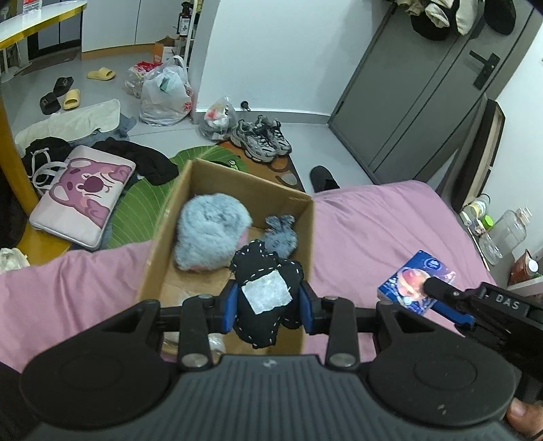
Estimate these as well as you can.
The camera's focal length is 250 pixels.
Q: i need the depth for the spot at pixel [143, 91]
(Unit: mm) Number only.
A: 927
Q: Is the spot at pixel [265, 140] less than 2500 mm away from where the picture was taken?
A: yes
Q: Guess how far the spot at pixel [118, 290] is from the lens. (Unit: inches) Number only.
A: 9.7
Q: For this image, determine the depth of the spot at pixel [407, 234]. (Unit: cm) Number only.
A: 45.1
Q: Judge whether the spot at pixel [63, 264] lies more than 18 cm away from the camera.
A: yes
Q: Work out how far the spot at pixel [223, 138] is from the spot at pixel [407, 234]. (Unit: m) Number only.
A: 0.932
